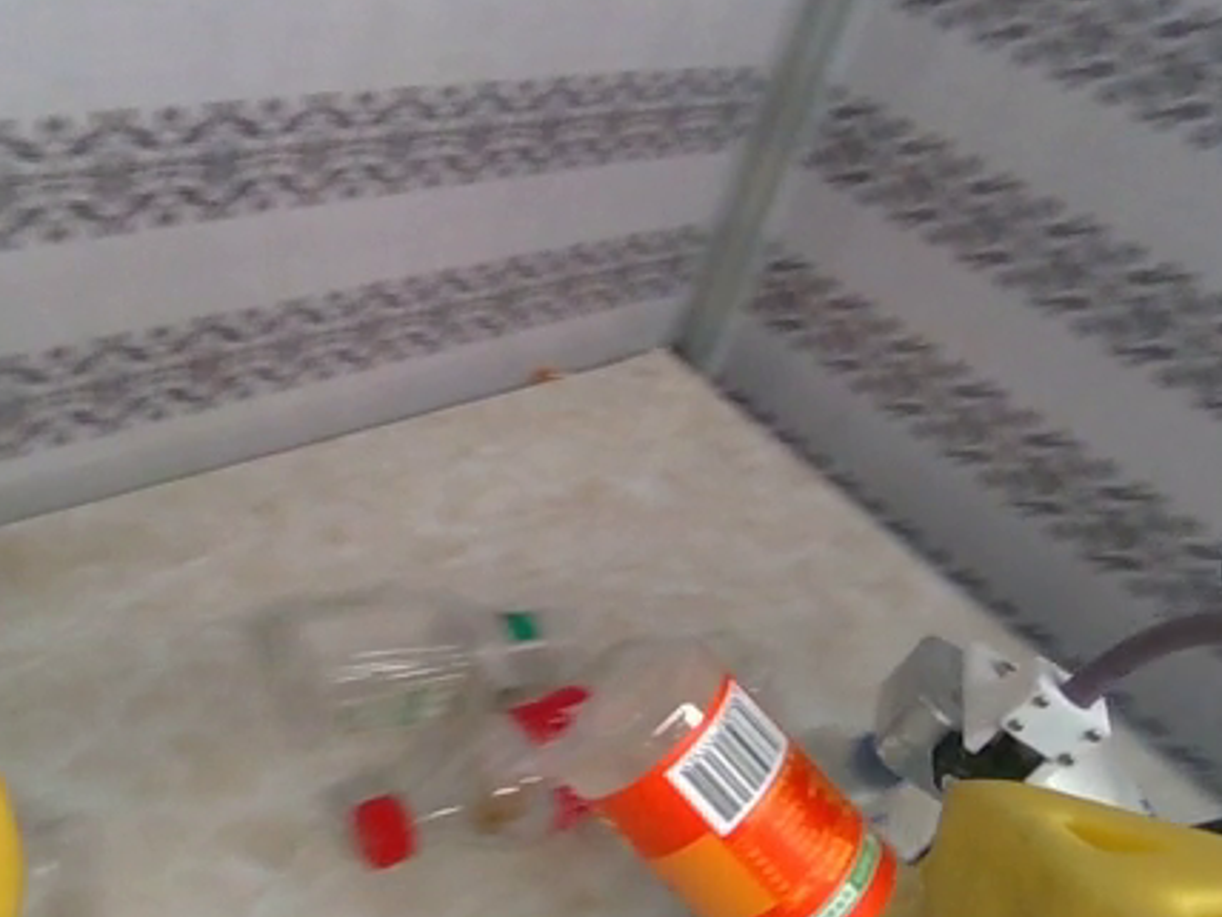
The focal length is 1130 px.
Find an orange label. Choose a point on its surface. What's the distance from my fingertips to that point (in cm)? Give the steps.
Where the fingertips would meet: at (476, 830), depth ≈ 9.4 cm
Orange label: at (780, 867), depth ≈ 30.4 cm
Forward = object depth - fingertip depth = 30.4 - 9.4 = 21.0 cm
Right of the fingertips ≈ 8.5 cm
Down from the fingertips ≈ 8.7 cm
Total distance = sqrt(forward^2 + right^2 + down^2) = sqrt(21.0^2 + 8.5^2 + 8.7^2) = 24.3 cm
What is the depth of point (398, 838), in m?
0.485
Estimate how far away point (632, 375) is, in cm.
90.2
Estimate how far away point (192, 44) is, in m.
0.553
